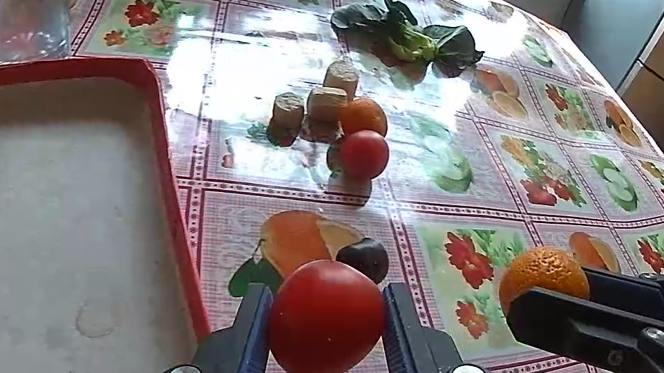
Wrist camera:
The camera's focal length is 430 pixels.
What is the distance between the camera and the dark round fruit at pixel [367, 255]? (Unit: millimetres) 215 millimetres
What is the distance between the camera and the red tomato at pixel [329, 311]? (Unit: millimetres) 104 millimetres
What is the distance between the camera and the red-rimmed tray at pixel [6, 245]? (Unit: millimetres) 171 millimetres
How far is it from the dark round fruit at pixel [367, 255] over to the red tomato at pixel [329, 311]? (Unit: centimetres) 11.3 centimetres
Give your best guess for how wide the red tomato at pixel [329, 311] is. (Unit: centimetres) 2.9 centimetres
